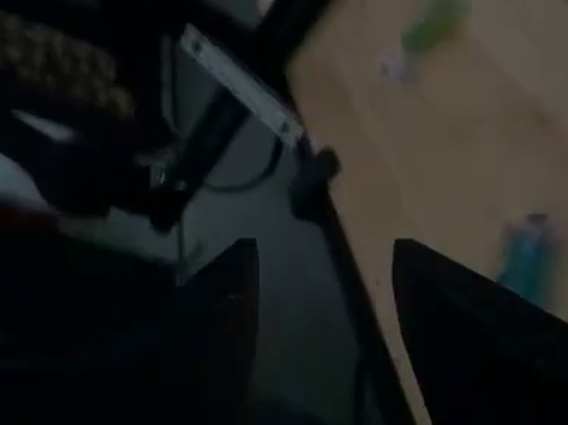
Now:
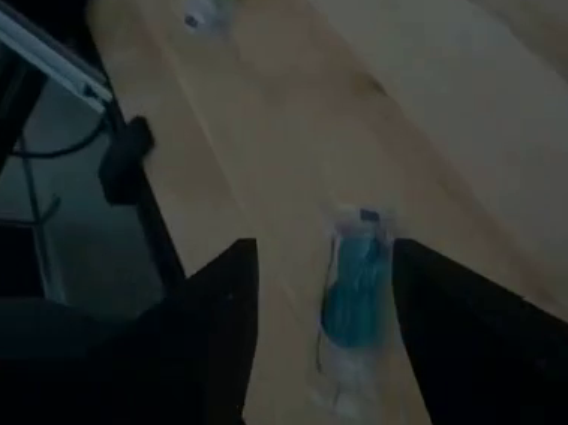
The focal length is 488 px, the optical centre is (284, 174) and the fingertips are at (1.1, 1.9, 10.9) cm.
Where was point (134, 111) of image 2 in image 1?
[322, 145]
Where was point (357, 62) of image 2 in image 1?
[530, 100]
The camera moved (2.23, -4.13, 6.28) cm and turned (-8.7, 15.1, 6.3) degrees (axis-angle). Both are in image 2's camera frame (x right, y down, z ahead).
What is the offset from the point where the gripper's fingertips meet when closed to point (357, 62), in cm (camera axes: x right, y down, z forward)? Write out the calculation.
Match in image 1: (530, 100)
Lens distortion: small
Without the rotation = (530, 100) rotated by (8.7, -15.1, -6.3) degrees = (378, 13)
Disparity in y = 13 - 62 = -49 px
Pixels from centre = 13 - 174 = -161 px
Depth = (focal length * move down - pixels from centre * move ahead) / disparity = (488 * (-4.13) - (-161) * 6.28) / (-49) = (-2015.44 - (-1011.08)) / (-49) = -1004.36 / (-49) = 20.5 cm
Right of the camera = (x - centre x) * depth / focal length = (357 - 284) * 20.5 / 488 = 3.1 cm
Down from the camera = (y - centre y) * depth / focal length = (62 - 174) * 20.5 / 488 = -4.7 cm
Offset = (right, down, depth) - fingertips = (3.1, -4.7, 20.5) - (1.1, 1.9, 10.9) = (2.0, -6.6, 9.6) cm
Is that point where the fingertips would close? no
